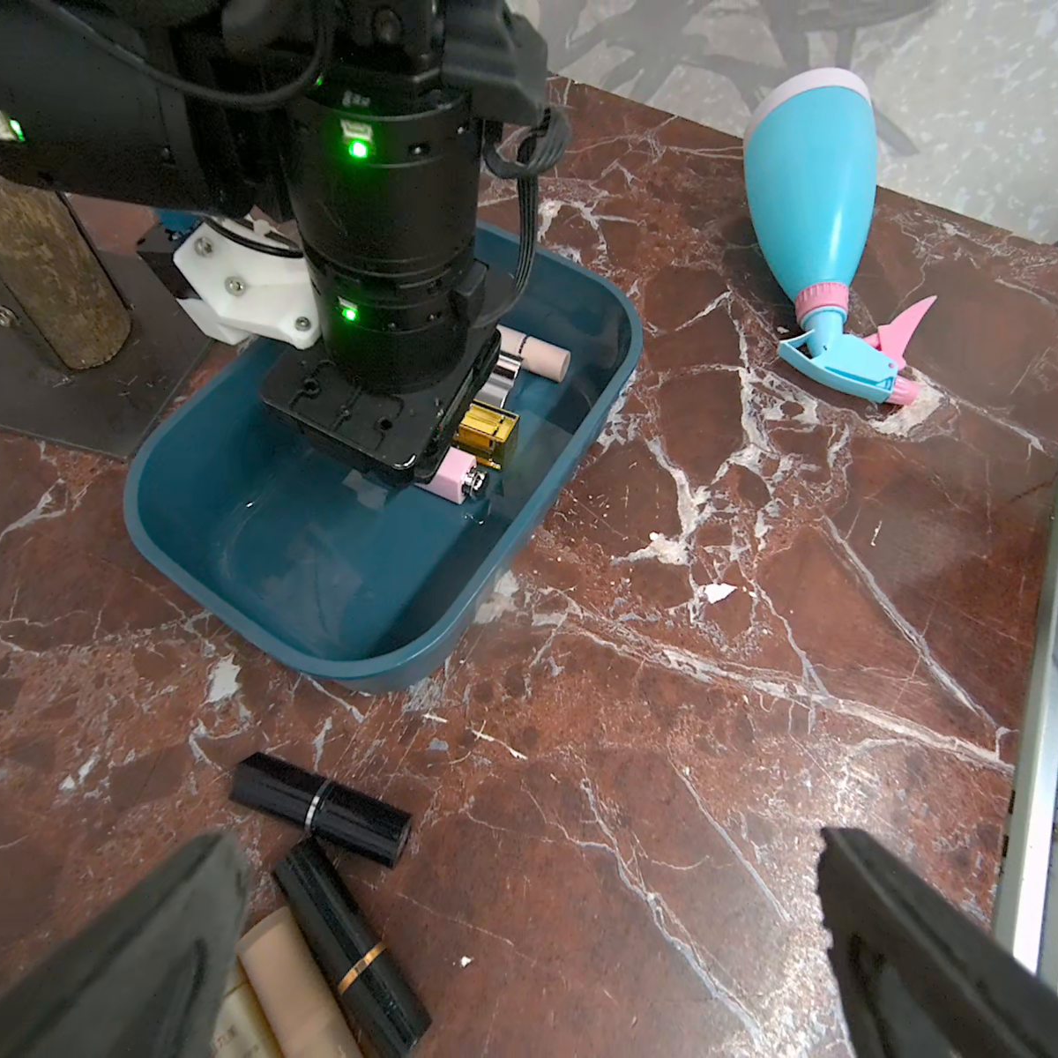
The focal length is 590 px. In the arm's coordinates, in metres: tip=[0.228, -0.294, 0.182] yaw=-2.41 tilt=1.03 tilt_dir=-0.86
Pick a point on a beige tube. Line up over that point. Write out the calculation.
Beige tube: pixel (286, 979)
Where the gripper would land: (515, 900)
Gap right in the picture ≈ -0.084 m
Gap up in the picture ≈ -0.023 m
Picture right, in the arm's axes = (cos(yaw), sin(yaw)) = (cos(-2.41), sin(-2.41)) = (-0.744, -0.668)
Picture up, in the arm's axes = (-sin(yaw), cos(yaw)) = (0.668, -0.744)
Move = gap right · picture right + gap up · picture up = -0.084 · (-0.744, -0.668) + (-0.023) · (0.668, -0.744) = (0.047, 0.073) m
Target = tip + move = (0.228, -0.294) + (0.047, 0.073) = (0.275, -0.221) m
Length of the move = √(0.047² + 0.073²) = 0.087 m
Lined up already (within 0.02 m)? 0.087 ≥ 0.02, so no
